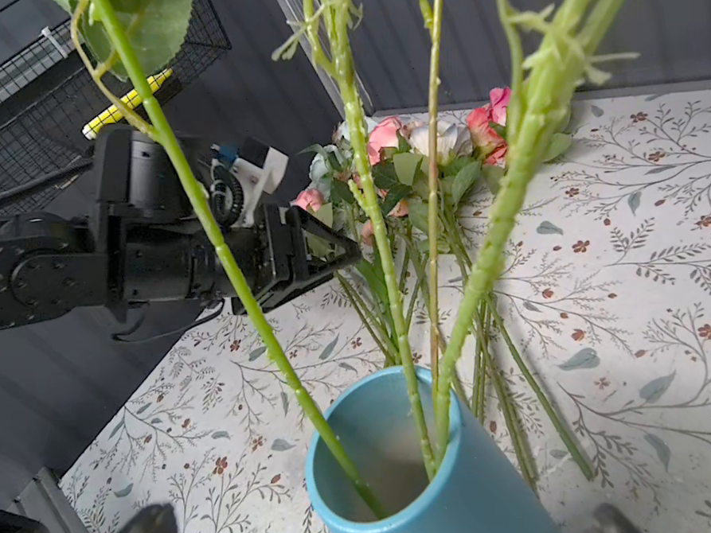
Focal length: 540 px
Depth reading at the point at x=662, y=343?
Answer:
Roughly 418 mm.
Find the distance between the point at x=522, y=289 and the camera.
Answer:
Roughly 526 mm.
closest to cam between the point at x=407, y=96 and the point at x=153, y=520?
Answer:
The point at x=153, y=520.
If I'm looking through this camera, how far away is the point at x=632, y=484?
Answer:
Roughly 367 mm.
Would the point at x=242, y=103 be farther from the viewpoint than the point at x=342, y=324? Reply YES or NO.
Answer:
YES.
